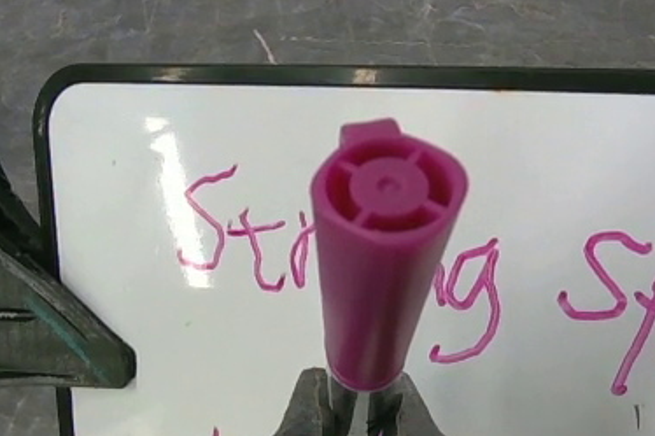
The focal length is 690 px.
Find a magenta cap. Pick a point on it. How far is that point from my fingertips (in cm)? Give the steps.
Where the fingertips would meet: at (361, 391), depth: about 14.9 cm
Magenta cap: at (384, 261), depth: about 6.2 cm
Forward = object depth - fingertip depth = 6.2 - 14.9 = -8.7 cm
Right of the fingertips: about 0.3 cm
Down from the fingertips: about -2.2 cm
Distance = sqrt(forward^2 + right^2 + down^2) = sqrt((-8.7)^2 + 0.3^2 + (-2.2)^2) = 9.0 cm
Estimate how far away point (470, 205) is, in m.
0.18
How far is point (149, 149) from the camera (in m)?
0.21
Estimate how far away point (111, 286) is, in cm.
22.5
